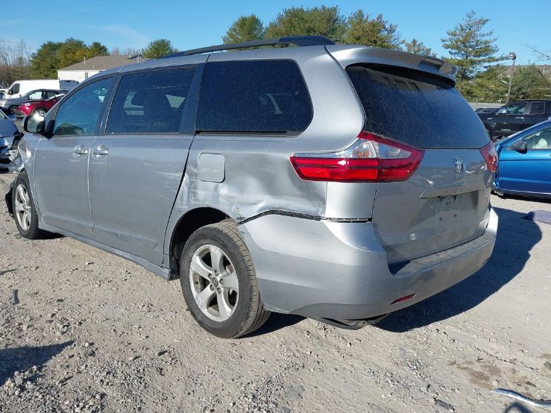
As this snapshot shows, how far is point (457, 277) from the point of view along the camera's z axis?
3.15m

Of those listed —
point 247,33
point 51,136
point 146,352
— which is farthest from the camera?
point 247,33

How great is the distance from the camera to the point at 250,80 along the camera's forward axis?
3.21 metres

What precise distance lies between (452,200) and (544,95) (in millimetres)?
45427

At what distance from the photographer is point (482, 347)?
10.9 feet

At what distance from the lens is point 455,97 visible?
355 centimetres

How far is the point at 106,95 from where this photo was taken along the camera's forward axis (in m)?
4.33

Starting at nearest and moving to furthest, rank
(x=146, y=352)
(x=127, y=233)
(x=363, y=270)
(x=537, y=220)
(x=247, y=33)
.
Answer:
(x=363, y=270) → (x=146, y=352) → (x=127, y=233) → (x=537, y=220) → (x=247, y=33)

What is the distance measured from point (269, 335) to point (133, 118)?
205 centimetres

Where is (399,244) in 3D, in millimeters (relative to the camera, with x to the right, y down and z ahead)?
(701, 213, 2758)

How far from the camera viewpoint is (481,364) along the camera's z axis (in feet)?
10.2

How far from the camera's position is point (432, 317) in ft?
12.3

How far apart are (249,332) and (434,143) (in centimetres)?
166

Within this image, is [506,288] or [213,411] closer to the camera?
[213,411]

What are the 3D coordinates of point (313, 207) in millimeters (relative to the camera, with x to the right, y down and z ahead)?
(204, 6, 2620)

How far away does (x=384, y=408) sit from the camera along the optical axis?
104 inches

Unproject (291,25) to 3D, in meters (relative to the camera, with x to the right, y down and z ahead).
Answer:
(1.77, -19.49, 52.72)

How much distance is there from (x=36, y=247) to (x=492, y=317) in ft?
15.0

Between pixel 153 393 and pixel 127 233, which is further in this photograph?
pixel 127 233

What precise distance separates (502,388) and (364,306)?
103 centimetres

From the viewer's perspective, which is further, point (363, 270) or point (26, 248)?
point (26, 248)

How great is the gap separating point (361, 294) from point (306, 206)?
0.55 meters

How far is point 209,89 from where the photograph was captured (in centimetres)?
341
